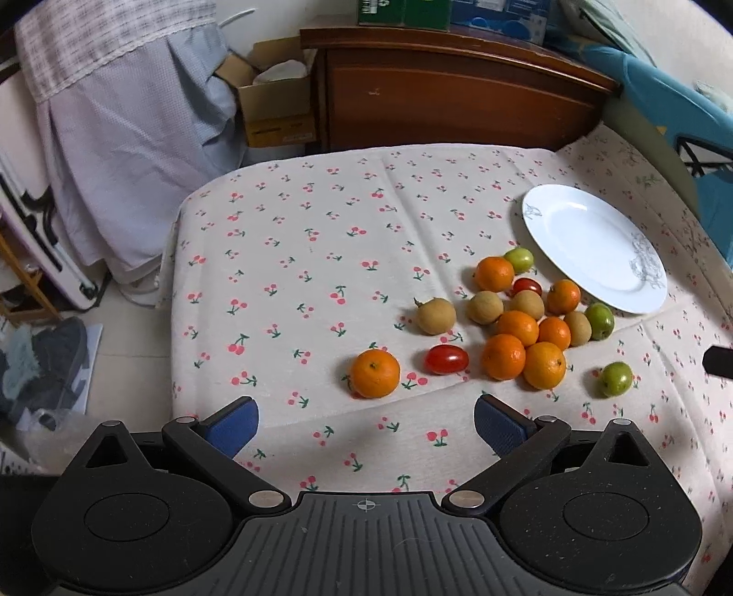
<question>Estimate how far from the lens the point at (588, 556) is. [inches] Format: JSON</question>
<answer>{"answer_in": 1.5}</answer>
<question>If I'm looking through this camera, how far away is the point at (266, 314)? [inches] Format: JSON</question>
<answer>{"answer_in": 10.2}</answer>
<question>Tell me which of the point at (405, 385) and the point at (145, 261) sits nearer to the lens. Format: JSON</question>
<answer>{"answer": "point at (405, 385)"}</answer>
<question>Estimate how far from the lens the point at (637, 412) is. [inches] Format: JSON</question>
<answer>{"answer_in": 8.3}</answer>
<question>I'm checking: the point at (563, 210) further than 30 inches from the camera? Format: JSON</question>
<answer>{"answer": false}</answer>
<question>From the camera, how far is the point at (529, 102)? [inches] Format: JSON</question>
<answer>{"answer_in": 15.8}</answer>
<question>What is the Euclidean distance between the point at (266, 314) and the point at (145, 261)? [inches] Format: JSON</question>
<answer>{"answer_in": 17.6}</answer>
